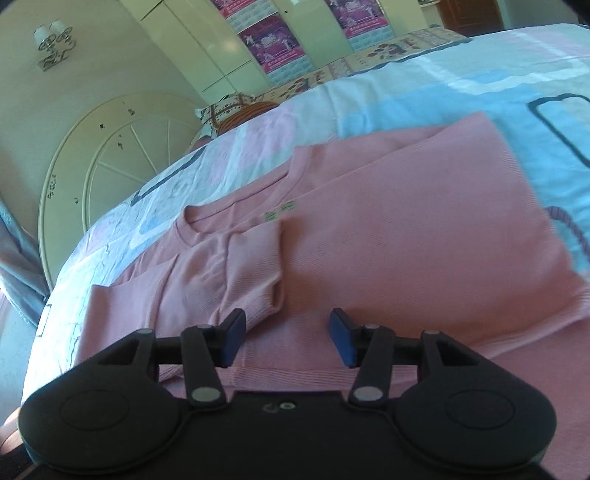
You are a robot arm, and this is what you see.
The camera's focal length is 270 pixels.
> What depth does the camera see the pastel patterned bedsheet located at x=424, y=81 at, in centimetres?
Somewhere near 26.6 cm.
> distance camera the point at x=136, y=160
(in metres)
1.293 m or so.
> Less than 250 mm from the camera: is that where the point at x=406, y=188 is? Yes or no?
yes
